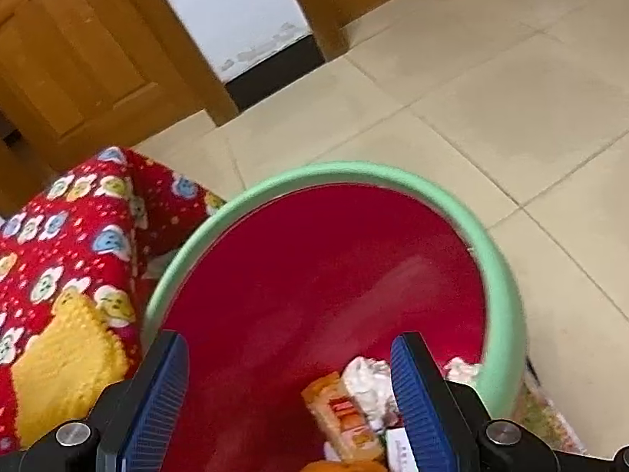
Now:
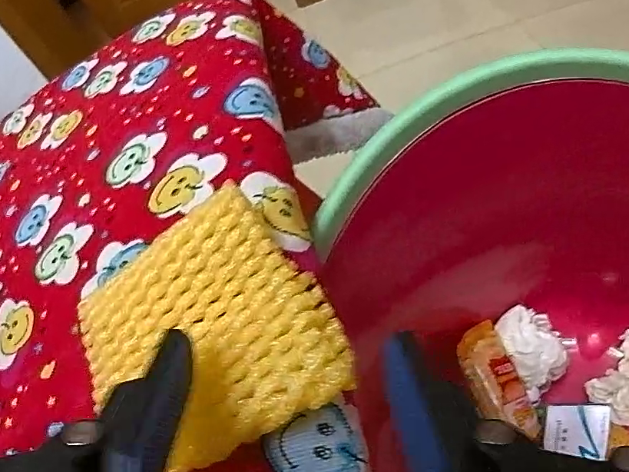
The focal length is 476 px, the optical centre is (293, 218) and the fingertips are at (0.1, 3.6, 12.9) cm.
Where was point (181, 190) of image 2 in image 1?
[67, 300]
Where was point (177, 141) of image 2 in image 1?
[68, 271]
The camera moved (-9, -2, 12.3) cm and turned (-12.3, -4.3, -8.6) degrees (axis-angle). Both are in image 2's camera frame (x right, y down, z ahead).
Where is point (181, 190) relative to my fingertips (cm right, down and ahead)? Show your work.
Same point in image 1: (67, 300)
Lens distortion: too large to triangulate
Estimated depth ≈ 19.7 cm
Right of the camera = (x - centre x) × depth / focal length = (181 - 293) × 19.7 / 476 = -4.6 cm
Down from the camera = (y - centre y) × depth / focal length = (190 - 218) × 19.7 / 476 = -1.2 cm
Offset = (right, down, depth) - fingertips = (-4.6, -1.2, 19.7) - (0.1, 3.6, 12.9) = (-4.7, -4.8, 6.8) cm
Between the fingers? no
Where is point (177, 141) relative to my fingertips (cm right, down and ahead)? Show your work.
Same point in image 1: (68, 271)
Lens distortion: too large to triangulate
Estimated depth ≈ 22.3 cm
Right of the camera ≈ -5.6 cm
Down from the camera ≈ -3.7 cm
Offset = (right, down, depth) - fingertips = (-5.6, -3.7, 22.3) - (0.1, 3.6, 12.9) = (-5.7, -7.3, 9.4) cm
Between the fingers? no
